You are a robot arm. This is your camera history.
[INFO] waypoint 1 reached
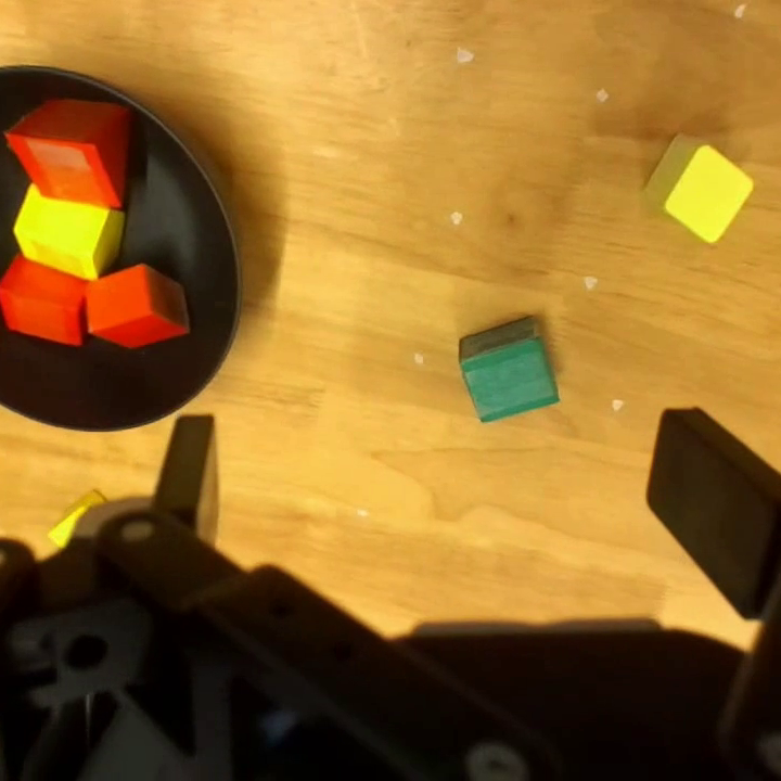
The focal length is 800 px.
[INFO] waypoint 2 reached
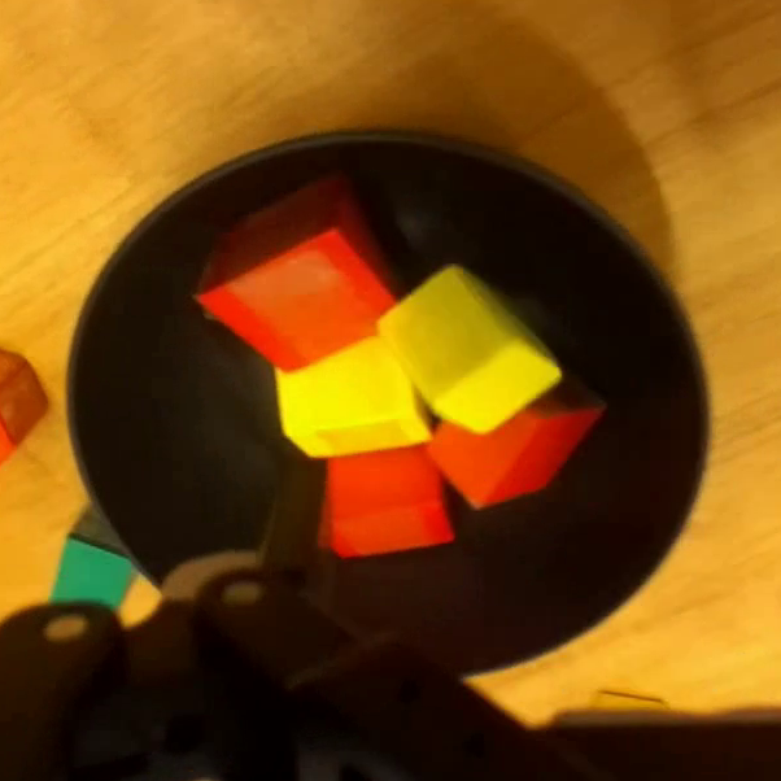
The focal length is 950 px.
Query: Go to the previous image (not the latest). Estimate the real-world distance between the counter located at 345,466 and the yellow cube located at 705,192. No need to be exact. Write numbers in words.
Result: nine inches
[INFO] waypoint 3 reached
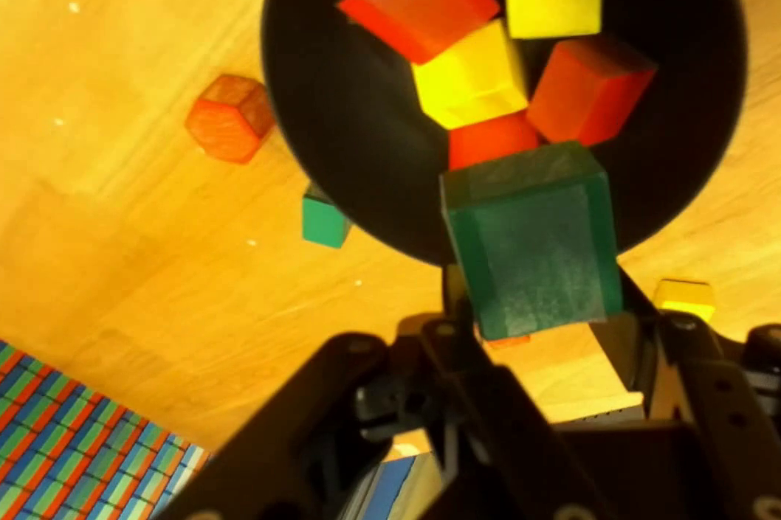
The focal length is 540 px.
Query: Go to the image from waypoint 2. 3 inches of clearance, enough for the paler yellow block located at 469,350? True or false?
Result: true
